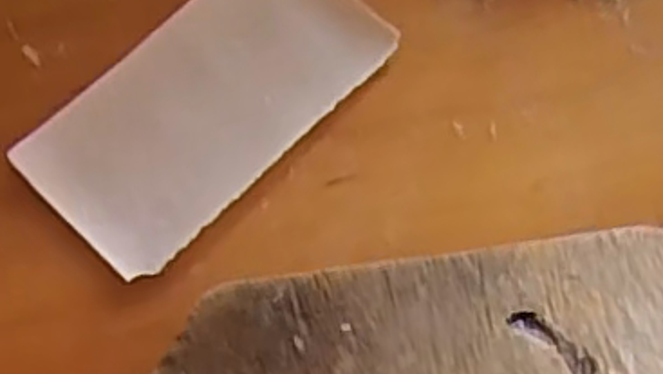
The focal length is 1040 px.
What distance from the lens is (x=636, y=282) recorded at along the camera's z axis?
253mm

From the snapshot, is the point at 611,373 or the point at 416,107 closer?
the point at 611,373

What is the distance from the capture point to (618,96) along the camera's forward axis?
28.8 cm

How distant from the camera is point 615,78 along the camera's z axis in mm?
290

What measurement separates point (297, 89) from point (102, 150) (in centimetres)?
5.4

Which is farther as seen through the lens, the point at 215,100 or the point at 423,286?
the point at 215,100

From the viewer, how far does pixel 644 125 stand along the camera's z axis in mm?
286

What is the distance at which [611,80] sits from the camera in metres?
0.289

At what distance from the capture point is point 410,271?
24.9 centimetres

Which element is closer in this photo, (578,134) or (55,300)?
(55,300)

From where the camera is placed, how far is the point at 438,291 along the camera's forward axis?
0.814 ft

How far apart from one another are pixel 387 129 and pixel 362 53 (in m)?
0.023

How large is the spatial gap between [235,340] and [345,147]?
6.3 centimetres

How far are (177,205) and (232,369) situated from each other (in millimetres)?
48

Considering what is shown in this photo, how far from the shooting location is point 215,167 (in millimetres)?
269

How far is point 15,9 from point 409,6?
11.0 centimetres

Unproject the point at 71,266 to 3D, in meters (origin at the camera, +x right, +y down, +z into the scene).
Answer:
(-0.065, 0.020, 0.257)

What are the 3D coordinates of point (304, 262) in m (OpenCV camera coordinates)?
(-0.007, 0.019, 0.262)

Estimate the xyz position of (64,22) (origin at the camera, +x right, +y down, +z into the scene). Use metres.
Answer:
(-0.074, -0.046, 0.286)

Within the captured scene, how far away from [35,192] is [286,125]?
6.7cm

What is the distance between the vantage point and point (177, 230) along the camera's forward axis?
10.27 inches
